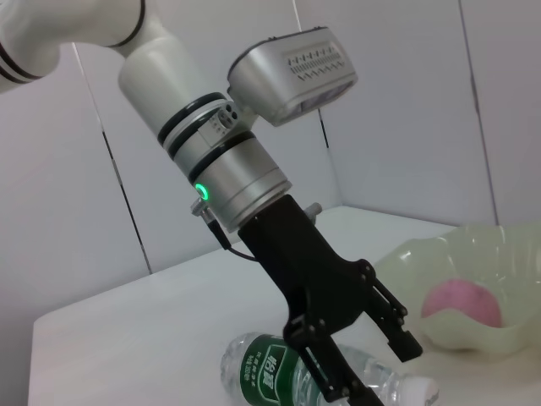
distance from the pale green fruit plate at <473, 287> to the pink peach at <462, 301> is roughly 21 millimetres
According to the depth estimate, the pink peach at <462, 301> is 438 millimetres from the camera.
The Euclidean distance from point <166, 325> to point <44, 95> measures 426 millimetres.
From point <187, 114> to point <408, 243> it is 341 millimetres.
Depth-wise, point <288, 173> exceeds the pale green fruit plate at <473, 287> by 552 millimetres.
